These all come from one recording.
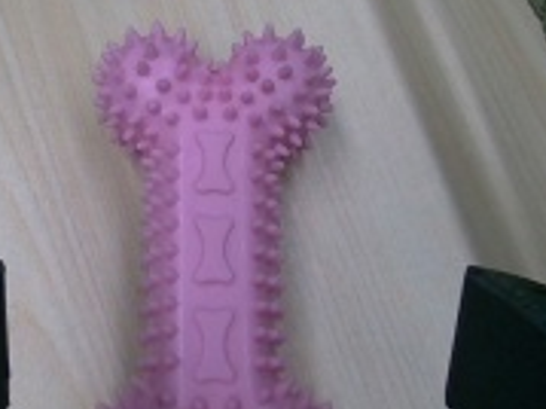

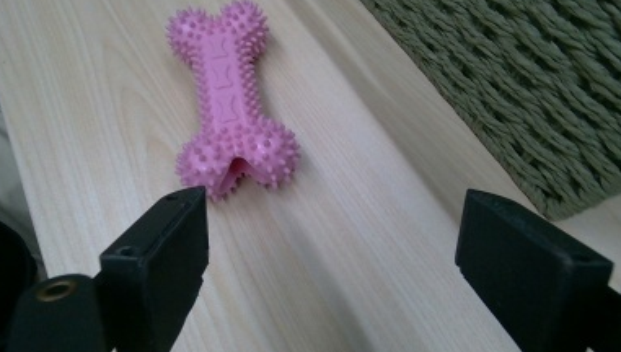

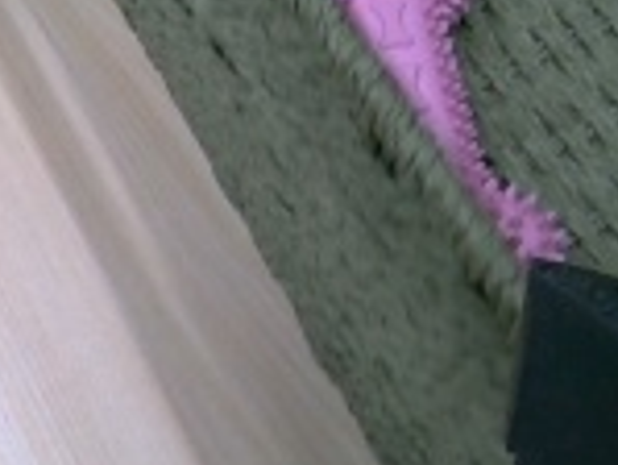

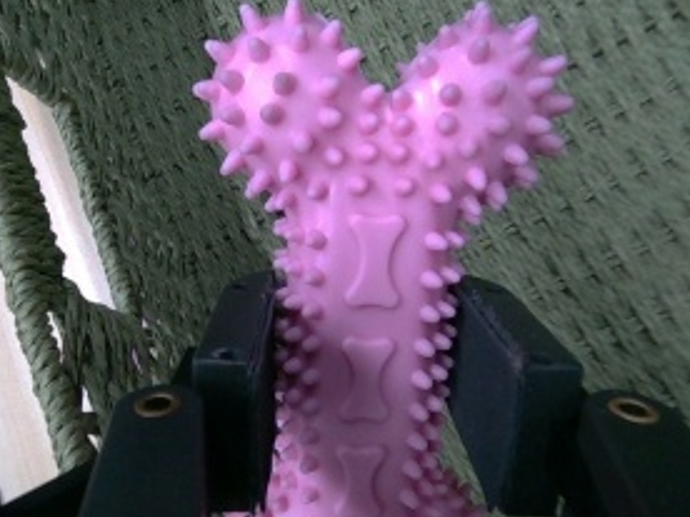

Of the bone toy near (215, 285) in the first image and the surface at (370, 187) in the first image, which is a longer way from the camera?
The surface at (370, 187) in the first image
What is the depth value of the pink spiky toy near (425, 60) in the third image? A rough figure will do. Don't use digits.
Twenty-five centimetres
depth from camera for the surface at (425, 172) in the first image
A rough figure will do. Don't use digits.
Nineteen centimetres
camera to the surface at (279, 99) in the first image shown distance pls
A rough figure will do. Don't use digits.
Sixteen centimetres
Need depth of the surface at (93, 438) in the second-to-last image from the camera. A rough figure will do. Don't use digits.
Twenty-four centimetres
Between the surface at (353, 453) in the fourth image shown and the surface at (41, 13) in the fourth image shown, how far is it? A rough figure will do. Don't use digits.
Twenty-one centimetres
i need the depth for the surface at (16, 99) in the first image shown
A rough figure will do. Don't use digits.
Eighteen centimetres
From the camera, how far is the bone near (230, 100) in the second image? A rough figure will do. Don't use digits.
Seventeen centimetres
